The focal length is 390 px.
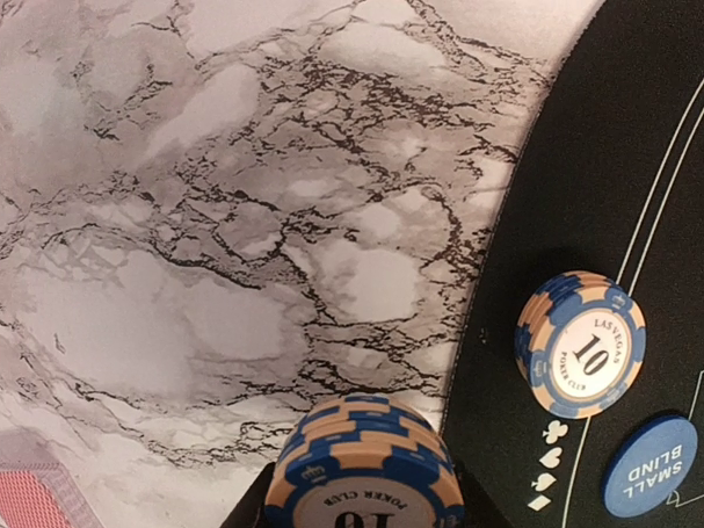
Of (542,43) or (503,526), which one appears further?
(542,43)

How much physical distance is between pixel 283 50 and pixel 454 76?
5.0 cm

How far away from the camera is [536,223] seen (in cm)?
10.3

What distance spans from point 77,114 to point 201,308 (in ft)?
0.272

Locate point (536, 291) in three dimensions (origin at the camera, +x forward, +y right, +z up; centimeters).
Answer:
(10.4, 5.3, -0.8)

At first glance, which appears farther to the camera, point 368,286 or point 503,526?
point 368,286

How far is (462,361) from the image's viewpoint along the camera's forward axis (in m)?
0.109

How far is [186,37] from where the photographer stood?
102mm

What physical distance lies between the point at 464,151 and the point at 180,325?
3.93 inches

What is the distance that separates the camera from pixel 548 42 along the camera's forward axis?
0.097 meters

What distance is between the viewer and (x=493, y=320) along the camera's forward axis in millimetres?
107

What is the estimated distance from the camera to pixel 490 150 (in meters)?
0.103

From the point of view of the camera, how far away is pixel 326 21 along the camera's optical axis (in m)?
0.100

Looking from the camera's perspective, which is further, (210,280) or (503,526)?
(210,280)

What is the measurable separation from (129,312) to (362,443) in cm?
9.2

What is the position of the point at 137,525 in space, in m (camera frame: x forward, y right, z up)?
(0.129, -0.096, -0.114)

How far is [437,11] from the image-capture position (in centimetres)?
9.8

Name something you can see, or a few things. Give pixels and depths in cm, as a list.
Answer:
- blue small blind button [650, 467]: 10.7 cm
